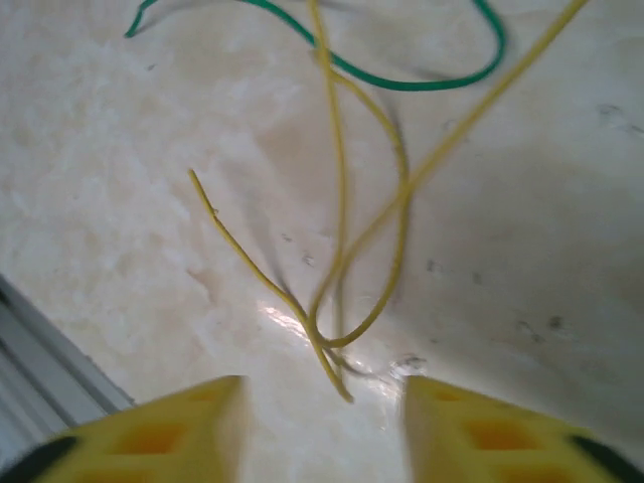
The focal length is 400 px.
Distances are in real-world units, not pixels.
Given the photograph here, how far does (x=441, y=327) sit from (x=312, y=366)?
0.059 m

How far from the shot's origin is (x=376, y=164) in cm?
16.6

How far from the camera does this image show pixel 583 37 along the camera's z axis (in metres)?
0.135

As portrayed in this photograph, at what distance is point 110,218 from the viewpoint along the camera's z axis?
0.775 ft

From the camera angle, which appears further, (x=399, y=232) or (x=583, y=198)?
(x=399, y=232)

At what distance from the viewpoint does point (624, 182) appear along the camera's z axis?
129 millimetres

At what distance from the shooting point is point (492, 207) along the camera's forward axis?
0.478ft

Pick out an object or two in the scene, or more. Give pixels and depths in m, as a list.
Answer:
- worktop (122, 151): 0.234 m

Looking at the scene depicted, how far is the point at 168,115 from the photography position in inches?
8.62

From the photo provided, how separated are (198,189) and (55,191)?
0.125 metres

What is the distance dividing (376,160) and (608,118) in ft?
0.266

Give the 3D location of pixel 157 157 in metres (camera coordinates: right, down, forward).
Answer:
(-0.093, -0.050, 0.221)

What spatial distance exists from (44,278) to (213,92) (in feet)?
0.571

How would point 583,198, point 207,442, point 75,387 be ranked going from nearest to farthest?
point 207,442 → point 583,198 → point 75,387

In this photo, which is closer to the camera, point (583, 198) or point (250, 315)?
point (583, 198)

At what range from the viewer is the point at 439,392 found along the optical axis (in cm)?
8.1

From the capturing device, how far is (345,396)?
16.7 centimetres

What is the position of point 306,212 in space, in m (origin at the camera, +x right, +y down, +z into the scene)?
(-0.007, -0.015, 0.179)
